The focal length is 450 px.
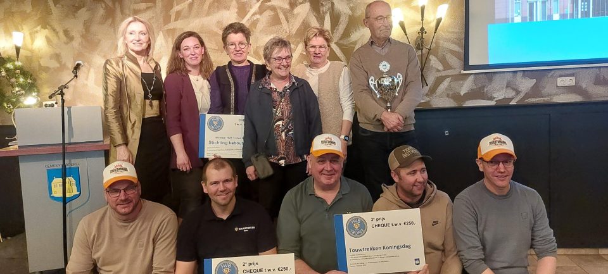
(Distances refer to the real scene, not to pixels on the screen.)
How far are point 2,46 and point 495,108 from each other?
4.62m

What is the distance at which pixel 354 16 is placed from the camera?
13.4 ft

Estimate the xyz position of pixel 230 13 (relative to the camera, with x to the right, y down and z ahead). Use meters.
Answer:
(-0.69, -1.15, 4.18)

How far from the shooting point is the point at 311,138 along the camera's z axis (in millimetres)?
2801

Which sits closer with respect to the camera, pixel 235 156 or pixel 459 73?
pixel 235 156

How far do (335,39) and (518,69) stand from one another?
1.64 m

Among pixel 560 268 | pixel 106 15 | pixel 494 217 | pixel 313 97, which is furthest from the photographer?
pixel 106 15

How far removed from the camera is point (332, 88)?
3.00 m

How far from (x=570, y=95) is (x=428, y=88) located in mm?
1227

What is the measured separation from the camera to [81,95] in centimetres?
427

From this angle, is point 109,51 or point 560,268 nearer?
point 560,268

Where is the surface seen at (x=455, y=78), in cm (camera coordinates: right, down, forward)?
(137, -53, 407)

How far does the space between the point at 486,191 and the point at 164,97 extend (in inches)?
82.2

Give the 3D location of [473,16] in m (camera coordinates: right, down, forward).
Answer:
(1.50, -1.07, 3.98)

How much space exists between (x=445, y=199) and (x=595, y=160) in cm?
238

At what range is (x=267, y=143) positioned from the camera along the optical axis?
9.00 ft

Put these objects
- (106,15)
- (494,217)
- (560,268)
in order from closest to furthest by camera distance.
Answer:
(494,217) → (560,268) → (106,15)

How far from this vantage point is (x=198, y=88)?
296cm

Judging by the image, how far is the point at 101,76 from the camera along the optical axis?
4.27m

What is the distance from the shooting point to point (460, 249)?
2225 mm

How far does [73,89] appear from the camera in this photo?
168 inches

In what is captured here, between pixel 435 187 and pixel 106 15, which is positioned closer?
pixel 435 187

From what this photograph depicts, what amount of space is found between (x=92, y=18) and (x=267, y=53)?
2.37 meters
